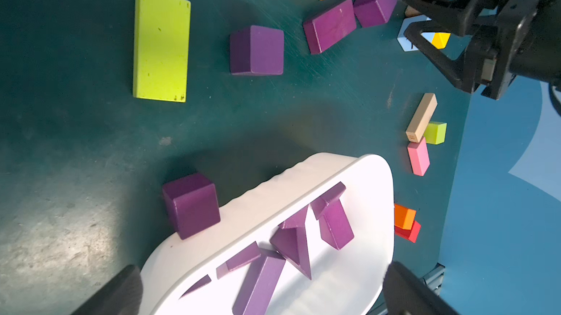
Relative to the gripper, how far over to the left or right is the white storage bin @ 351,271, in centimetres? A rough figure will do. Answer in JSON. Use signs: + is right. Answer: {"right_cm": 10}
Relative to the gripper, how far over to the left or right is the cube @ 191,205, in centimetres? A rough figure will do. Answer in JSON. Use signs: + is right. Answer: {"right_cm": -5}
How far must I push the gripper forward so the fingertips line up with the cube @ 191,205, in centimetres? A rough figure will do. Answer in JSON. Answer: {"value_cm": 6}
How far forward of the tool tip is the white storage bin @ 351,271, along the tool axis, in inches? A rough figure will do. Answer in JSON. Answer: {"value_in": 5}
